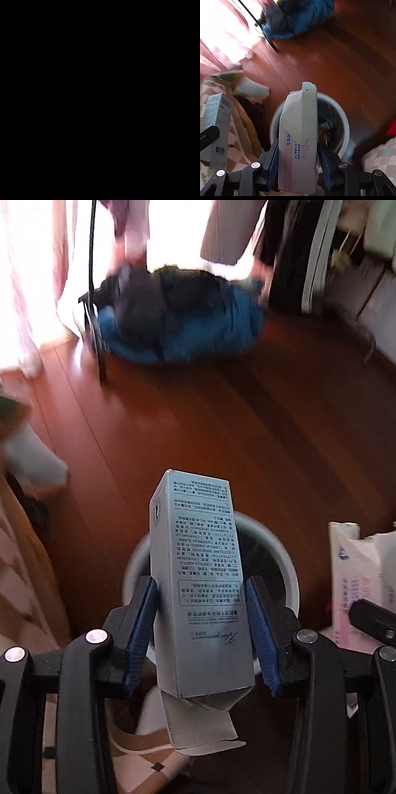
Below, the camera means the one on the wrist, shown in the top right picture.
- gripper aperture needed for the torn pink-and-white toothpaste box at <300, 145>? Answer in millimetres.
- about 36 mm
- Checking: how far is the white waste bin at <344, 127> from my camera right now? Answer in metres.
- about 0.310 m
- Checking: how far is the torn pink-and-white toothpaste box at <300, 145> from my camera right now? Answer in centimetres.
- about 10.3 cm
